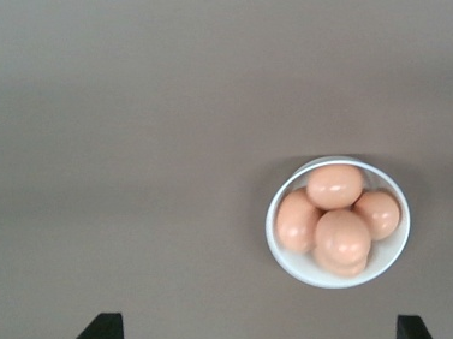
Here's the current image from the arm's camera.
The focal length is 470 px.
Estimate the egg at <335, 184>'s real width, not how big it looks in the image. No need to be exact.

5 cm.

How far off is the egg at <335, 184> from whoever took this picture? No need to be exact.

38 cm.

